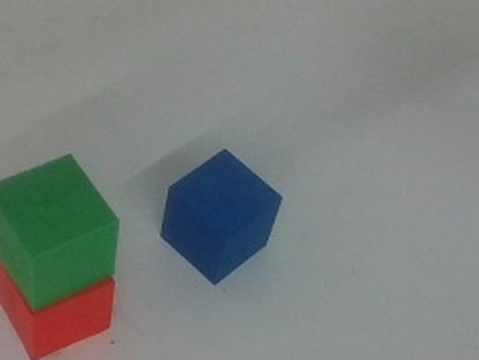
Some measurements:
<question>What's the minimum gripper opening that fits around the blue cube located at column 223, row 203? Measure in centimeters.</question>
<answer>6.6cm.</answer>
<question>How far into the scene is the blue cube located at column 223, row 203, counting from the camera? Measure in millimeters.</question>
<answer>537mm.</answer>
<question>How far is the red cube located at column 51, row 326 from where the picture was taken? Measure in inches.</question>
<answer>19.6in.</answer>
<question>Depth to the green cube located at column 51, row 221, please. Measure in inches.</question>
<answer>17.6in.</answer>
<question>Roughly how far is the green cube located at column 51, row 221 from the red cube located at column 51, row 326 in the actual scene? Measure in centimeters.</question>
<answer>7.4cm.</answer>
